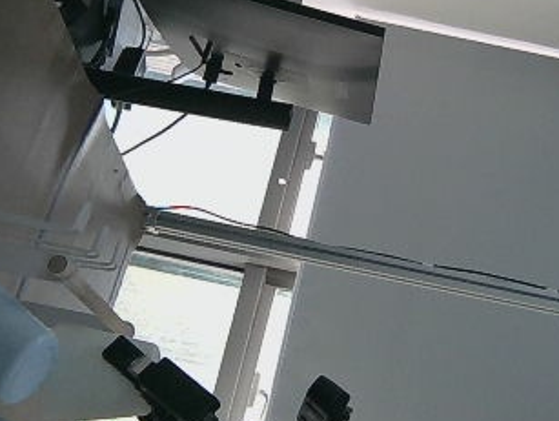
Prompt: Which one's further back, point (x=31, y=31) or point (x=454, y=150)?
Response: point (x=454, y=150)

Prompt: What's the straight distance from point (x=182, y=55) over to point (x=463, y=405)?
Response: 1.60 metres

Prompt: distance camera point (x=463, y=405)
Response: 2.47 metres

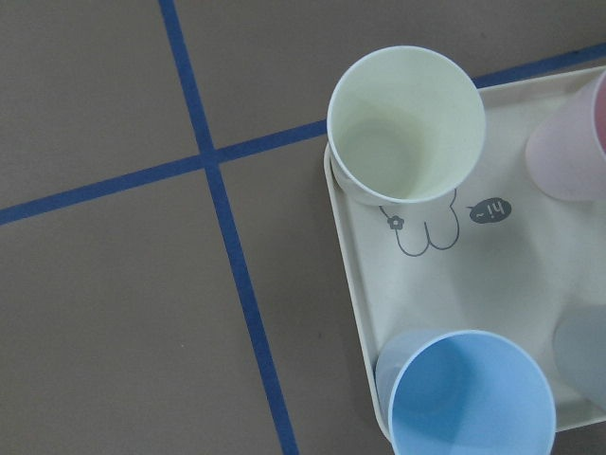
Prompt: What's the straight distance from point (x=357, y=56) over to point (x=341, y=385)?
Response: 0.22 metres

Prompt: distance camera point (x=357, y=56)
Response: 0.30 metres

